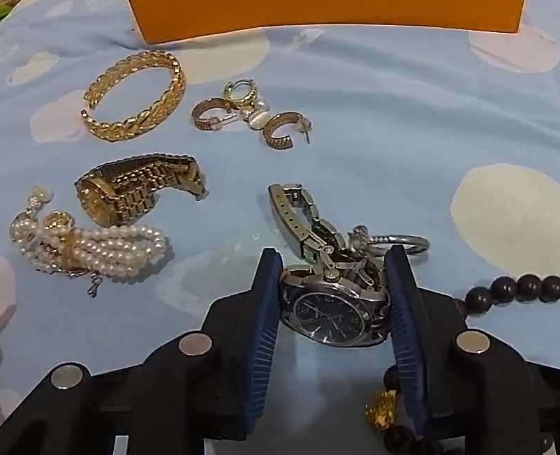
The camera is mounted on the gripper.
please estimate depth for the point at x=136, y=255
Approximately 5.6 inches
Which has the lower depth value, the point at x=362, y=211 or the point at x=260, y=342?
The point at x=260, y=342
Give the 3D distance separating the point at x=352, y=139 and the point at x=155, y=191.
Approximately 3.2 inches
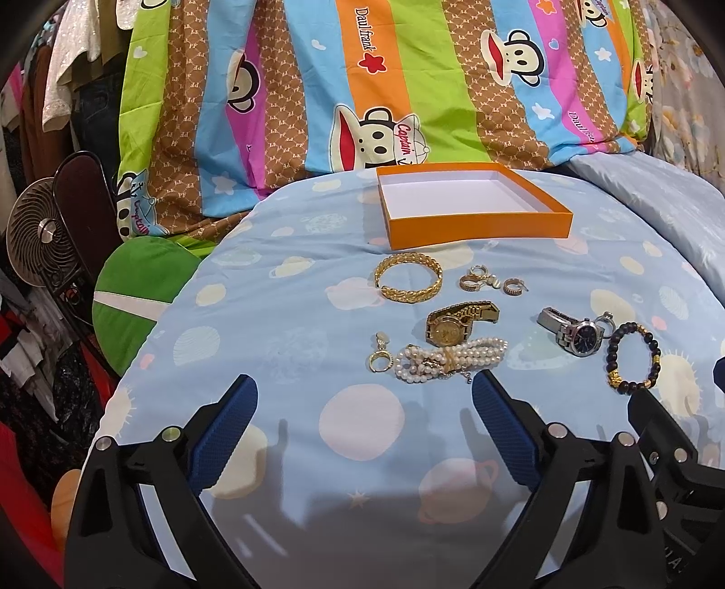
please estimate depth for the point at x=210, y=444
Approximately 2.7 inches
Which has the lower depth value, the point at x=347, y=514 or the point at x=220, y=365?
The point at x=347, y=514
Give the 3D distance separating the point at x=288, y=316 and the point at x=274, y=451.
Approximately 4.3 inches
